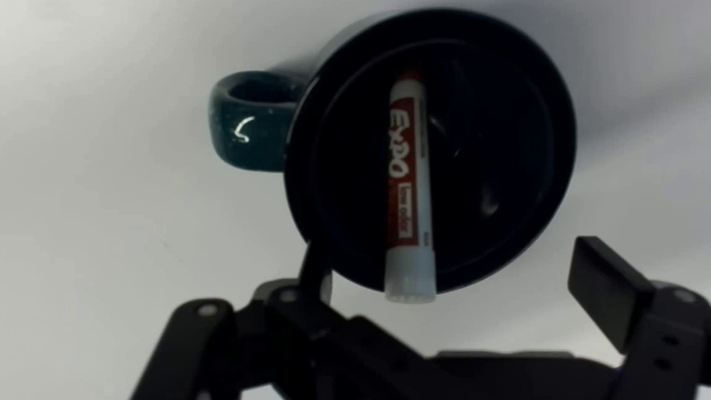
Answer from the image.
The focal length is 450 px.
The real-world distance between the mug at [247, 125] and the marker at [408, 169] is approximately 2.5 in.
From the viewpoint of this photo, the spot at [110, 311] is 10.8 in away.
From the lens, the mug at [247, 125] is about 6.7 in away.
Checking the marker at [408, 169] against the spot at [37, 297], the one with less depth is the marker at [408, 169].
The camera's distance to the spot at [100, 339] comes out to 11.1 in.
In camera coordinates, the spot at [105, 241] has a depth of 10.0 in.
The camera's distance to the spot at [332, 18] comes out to 8.4 in.
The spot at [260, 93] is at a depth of 7.6 in.
